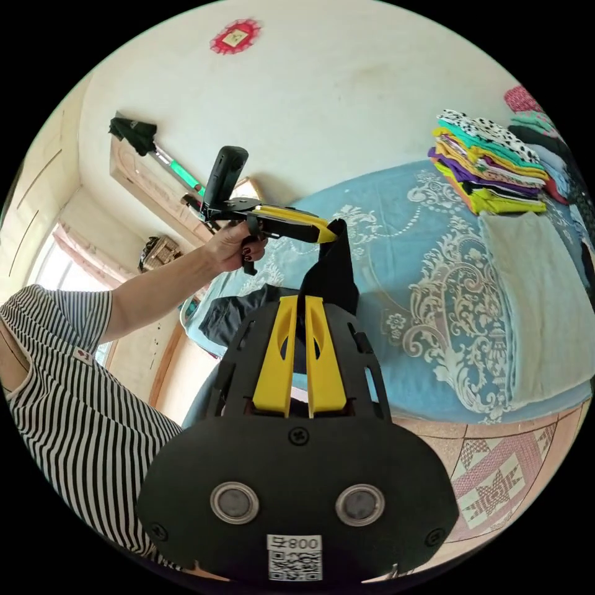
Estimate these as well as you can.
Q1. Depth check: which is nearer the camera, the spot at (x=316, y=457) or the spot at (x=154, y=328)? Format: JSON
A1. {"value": "spot at (x=316, y=457)"}

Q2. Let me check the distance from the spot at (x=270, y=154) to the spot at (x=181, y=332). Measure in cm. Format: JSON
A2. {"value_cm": 361.0}

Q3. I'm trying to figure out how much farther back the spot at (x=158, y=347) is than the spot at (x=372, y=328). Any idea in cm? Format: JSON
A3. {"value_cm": 238.8}

